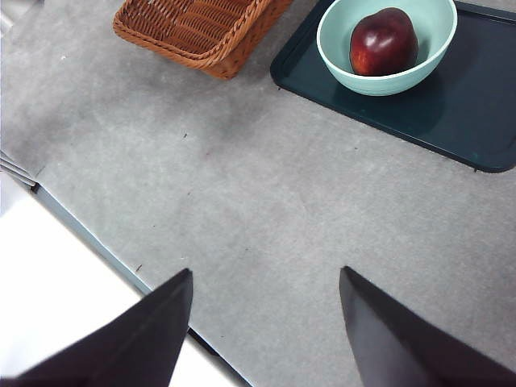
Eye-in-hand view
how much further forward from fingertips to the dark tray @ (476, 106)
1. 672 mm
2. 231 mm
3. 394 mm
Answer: 2. 231 mm
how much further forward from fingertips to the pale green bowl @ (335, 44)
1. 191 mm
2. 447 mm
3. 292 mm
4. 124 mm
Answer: 3. 292 mm
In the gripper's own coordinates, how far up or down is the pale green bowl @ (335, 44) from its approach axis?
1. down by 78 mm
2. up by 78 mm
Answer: 2. up by 78 mm
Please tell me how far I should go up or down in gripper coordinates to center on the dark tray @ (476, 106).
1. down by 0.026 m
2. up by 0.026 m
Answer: 2. up by 0.026 m
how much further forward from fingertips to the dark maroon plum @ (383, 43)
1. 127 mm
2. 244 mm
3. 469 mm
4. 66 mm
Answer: 2. 244 mm
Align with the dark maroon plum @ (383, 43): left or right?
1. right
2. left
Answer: 1. right
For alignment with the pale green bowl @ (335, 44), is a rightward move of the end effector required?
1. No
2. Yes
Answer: 2. Yes
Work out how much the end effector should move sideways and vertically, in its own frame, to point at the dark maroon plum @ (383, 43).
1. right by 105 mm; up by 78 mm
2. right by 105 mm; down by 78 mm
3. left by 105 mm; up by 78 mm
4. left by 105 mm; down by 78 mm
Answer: 1. right by 105 mm; up by 78 mm
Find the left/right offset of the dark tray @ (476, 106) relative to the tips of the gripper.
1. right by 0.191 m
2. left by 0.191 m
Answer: 1. right by 0.191 m
